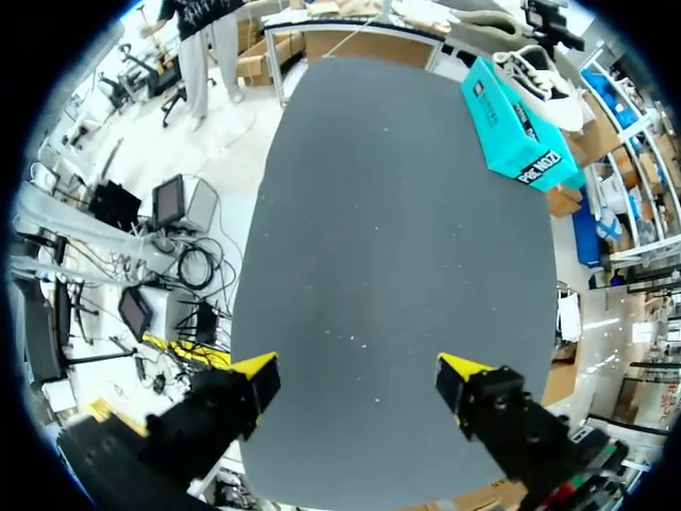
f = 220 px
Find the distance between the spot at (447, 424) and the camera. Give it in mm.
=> 325 mm.
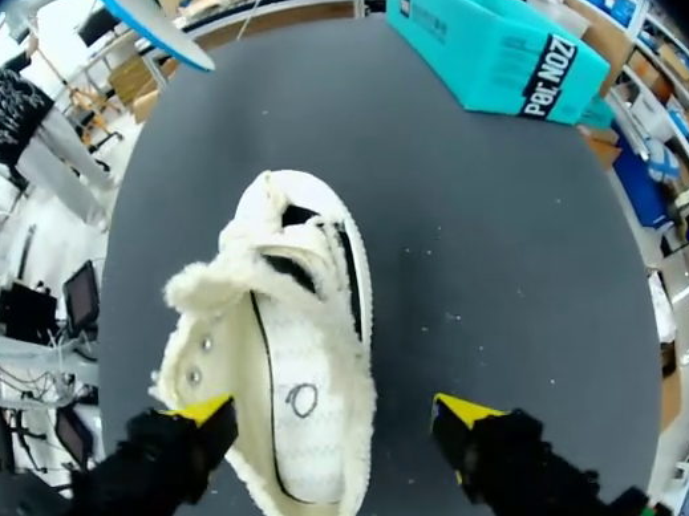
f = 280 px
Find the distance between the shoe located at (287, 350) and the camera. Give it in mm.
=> 185 mm.
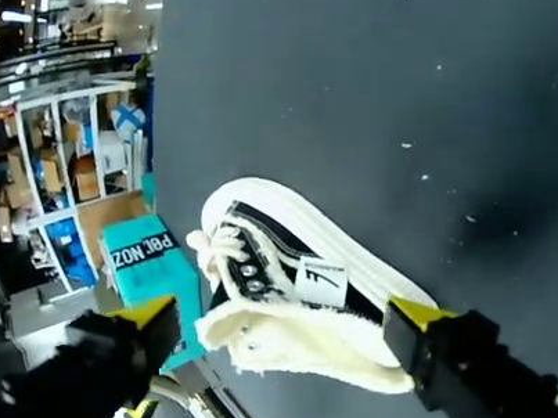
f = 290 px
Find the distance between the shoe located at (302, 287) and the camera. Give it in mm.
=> 187 mm.
